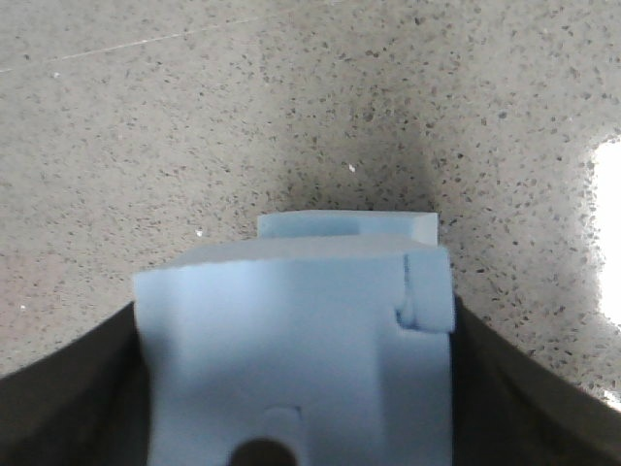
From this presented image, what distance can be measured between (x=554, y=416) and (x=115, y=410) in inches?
2.72

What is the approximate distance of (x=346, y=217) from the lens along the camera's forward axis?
0.197m

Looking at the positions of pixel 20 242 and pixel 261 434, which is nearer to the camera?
pixel 261 434

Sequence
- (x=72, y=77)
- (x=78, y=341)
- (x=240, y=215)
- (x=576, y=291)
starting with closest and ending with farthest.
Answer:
(x=78, y=341) < (x=576, y=291) < (x=240, y=215) < (x=72, y=77)

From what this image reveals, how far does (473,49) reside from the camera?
0.203 metres

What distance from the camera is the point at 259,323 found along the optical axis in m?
0.087

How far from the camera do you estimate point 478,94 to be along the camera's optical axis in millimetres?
202

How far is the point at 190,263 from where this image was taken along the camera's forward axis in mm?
90

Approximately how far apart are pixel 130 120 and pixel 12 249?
0.417 ft

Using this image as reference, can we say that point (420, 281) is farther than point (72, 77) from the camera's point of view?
No

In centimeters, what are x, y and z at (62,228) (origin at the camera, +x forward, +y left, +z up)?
(29.8, 15.5, -1.1)

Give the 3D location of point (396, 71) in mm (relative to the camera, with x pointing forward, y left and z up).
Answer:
(216, -38, 63)

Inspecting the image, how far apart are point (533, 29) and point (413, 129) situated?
0.060 metres

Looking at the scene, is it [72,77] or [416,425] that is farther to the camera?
[72,77]

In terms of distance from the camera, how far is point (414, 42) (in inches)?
8.37

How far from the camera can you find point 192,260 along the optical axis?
9.4cm

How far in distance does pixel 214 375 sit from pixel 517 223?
0.499 feet

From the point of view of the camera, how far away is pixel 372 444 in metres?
0.087

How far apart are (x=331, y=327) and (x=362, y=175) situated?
142 millimetres

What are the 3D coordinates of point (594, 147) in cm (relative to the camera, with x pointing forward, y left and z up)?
(18.6, -11.0, 2.5)

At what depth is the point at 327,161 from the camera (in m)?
0.229

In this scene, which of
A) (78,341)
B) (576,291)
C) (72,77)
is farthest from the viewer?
(72,77)
